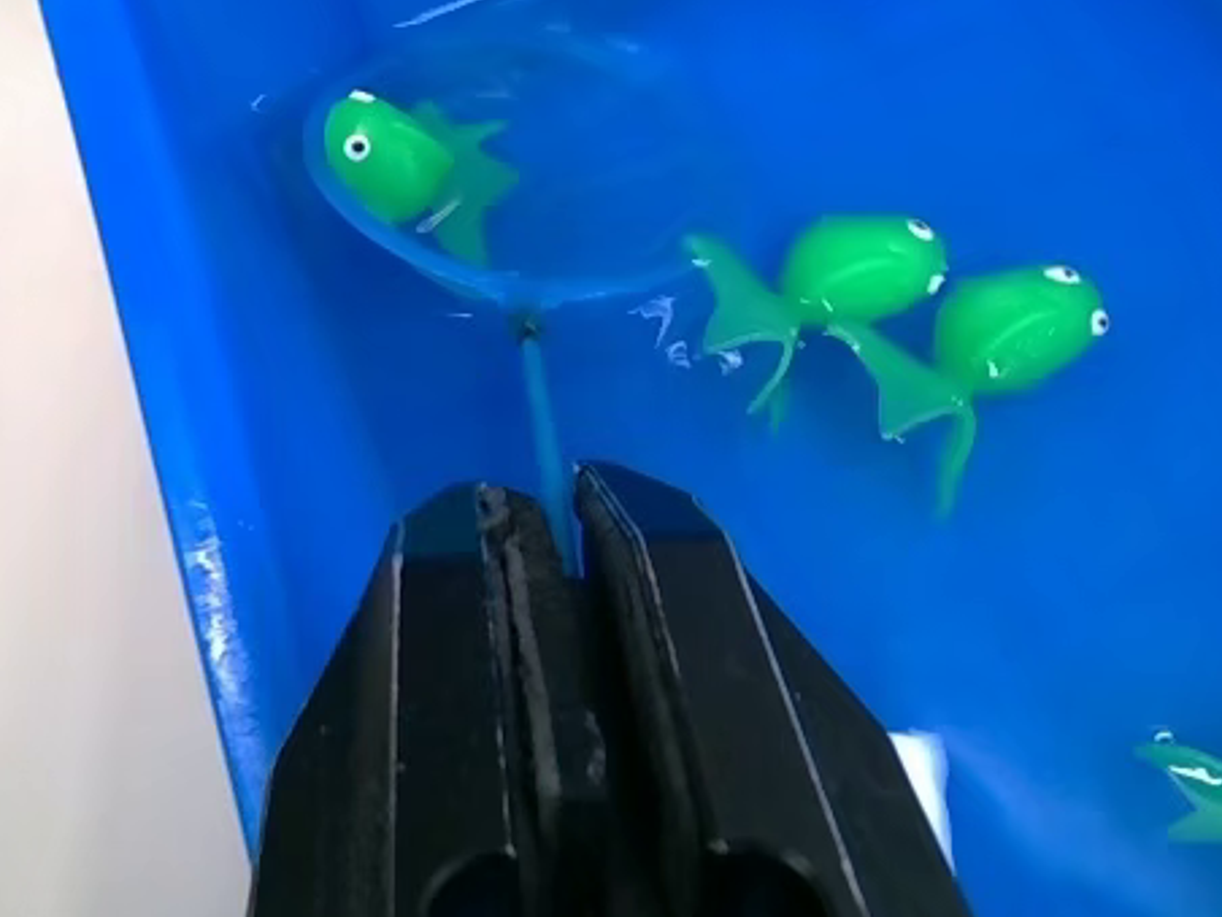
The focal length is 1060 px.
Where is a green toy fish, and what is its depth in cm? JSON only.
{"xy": [858, 271], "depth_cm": 15.5}
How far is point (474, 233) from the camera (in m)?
0.170
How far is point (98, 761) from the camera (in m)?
0.169
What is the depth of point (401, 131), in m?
0.165
